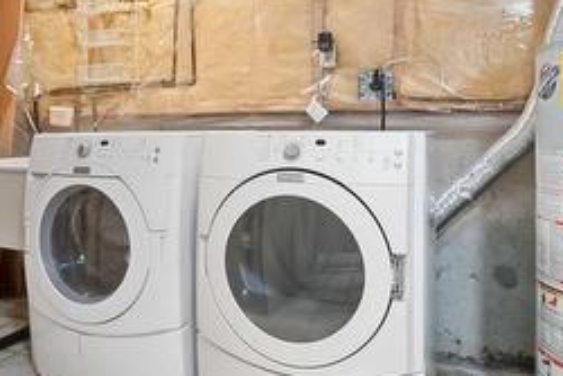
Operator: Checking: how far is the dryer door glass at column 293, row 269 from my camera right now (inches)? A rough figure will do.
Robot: 73in.
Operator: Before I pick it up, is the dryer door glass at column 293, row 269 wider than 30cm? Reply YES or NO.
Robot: YES.
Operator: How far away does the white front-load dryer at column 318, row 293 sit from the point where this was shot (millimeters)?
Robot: 1819mm.
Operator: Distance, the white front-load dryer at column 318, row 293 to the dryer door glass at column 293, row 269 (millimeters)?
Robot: 100mm.
